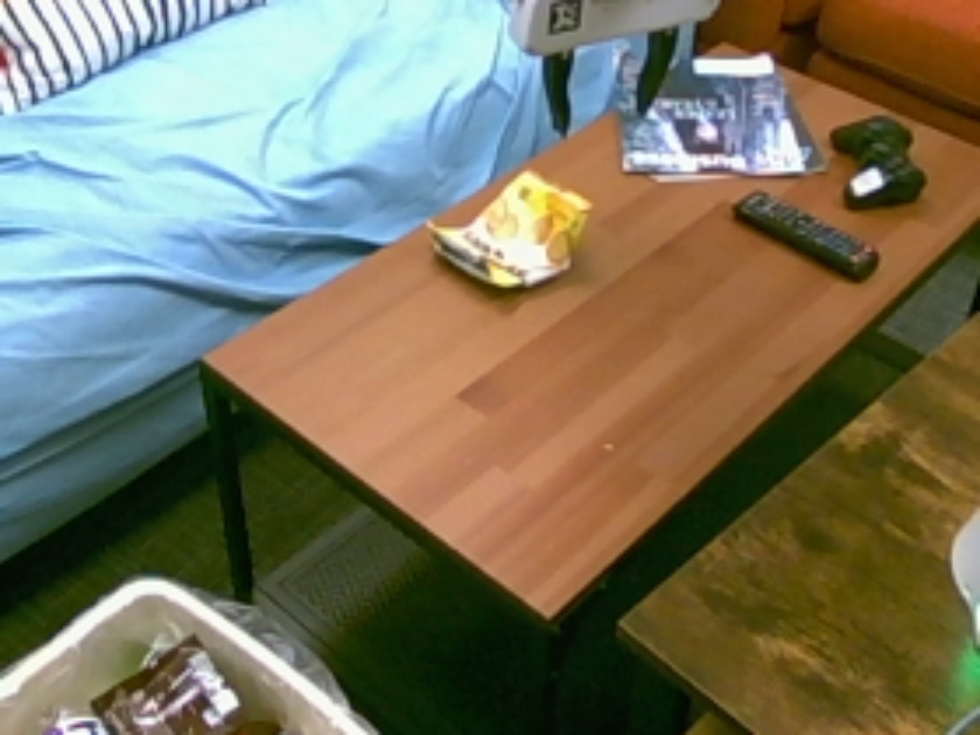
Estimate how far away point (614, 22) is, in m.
1.212
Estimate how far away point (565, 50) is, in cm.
121.4
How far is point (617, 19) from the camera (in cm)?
121.2
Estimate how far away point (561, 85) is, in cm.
123.5
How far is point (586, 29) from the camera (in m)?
1.202
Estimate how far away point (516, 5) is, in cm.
118.4
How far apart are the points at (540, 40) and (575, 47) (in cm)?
4.1
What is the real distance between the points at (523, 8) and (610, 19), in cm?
8.5
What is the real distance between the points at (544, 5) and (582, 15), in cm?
4.4
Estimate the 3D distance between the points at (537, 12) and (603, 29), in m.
0.075
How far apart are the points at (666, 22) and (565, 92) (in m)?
0.110
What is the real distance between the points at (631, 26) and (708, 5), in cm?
8.1
